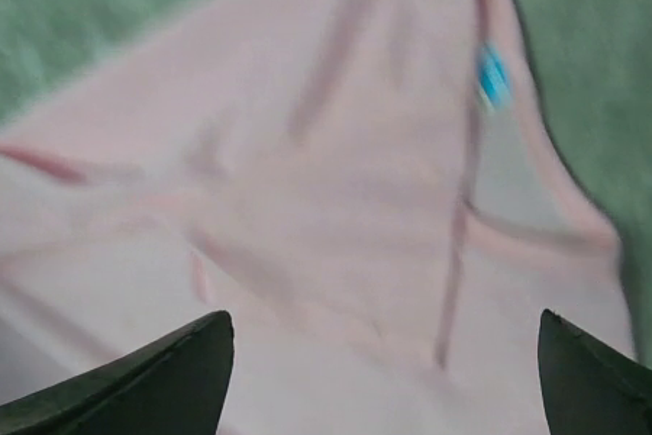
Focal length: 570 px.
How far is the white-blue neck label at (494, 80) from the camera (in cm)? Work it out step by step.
Actual size: about 3.1 cm
Edges: (487, 42), (500, 108)
Apparent size = sqrt((500 - 487)^2 + (108 - 42)^2) = 67 px
Distance from the camera = focal length * actual size / apparent size = 570 * 3.1 / 67 = 26.4 cm
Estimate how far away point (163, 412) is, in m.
0.107
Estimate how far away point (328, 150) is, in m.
0.301
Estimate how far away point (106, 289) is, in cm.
38.2
